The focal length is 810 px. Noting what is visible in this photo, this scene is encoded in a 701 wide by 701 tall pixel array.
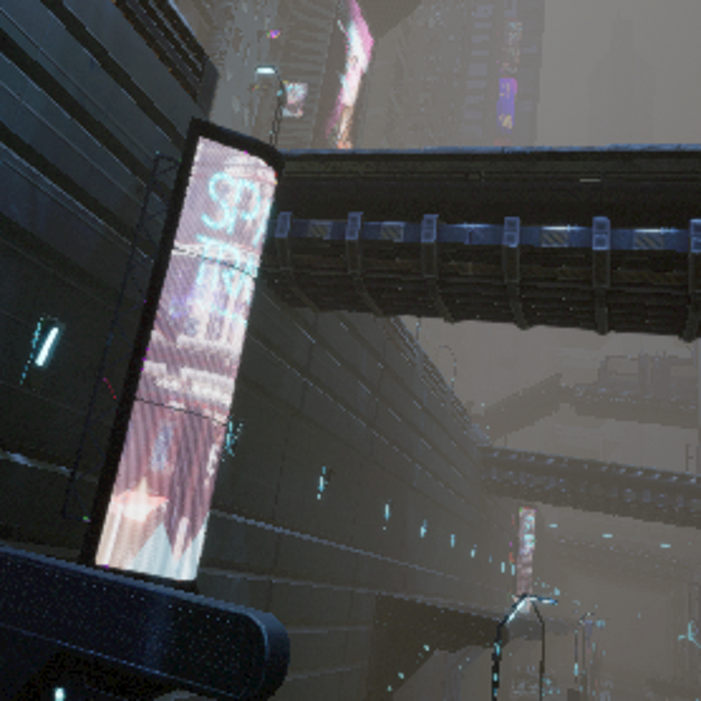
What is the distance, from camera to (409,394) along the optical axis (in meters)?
28.4

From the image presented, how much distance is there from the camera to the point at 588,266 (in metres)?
13.4

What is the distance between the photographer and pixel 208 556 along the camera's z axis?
47.6ft

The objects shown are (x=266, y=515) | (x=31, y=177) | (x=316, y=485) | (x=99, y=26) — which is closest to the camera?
(x=31, y=177)

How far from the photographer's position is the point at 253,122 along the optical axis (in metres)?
43.6

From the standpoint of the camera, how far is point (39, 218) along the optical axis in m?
9.19

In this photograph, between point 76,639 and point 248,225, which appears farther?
point 248,225

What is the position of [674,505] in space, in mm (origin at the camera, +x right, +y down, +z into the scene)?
(14106, 6409, 40215)

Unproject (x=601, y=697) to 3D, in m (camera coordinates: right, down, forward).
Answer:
(18.78, 25.97, 72.25)

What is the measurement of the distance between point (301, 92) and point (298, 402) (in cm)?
3511

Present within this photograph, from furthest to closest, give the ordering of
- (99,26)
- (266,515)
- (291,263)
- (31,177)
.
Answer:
(266,515) → (291,263) → (99,26) → (31,177)

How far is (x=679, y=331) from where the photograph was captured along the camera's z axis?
582 inches

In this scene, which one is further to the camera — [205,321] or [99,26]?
[205,321]

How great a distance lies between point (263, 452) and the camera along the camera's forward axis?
17.0 m

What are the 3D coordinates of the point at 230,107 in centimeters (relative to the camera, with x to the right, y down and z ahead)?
(-632, -1284, 4053)

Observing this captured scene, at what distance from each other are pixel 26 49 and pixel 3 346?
3.52 meters

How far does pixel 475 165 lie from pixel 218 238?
181 inches

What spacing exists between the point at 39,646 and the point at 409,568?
2203 centimetres

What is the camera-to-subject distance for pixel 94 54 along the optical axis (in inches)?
393

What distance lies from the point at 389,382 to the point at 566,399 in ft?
158

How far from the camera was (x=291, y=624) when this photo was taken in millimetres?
19346

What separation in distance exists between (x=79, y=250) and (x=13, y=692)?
16.1 ft

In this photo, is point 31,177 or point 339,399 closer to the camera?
point 31,177
